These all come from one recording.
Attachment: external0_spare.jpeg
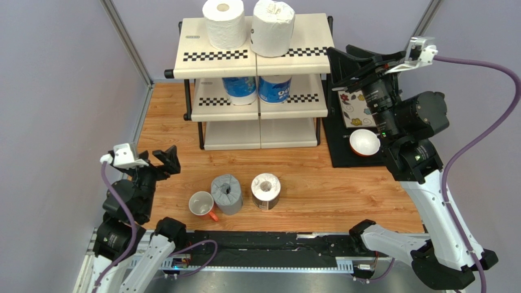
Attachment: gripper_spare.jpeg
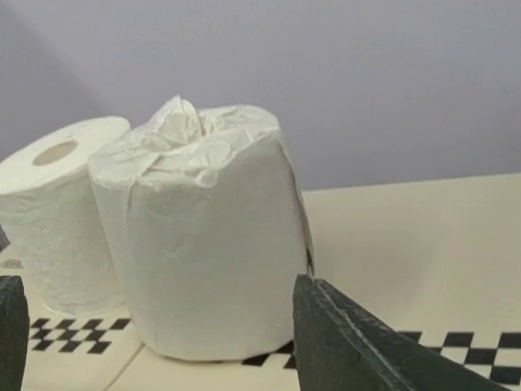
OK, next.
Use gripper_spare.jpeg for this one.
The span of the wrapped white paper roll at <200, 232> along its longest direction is 147 mm.
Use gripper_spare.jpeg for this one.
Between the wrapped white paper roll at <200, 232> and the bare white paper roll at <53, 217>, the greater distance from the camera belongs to the bare white paper roll.
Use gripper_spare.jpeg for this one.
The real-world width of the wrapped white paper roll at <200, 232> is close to 102 mm.
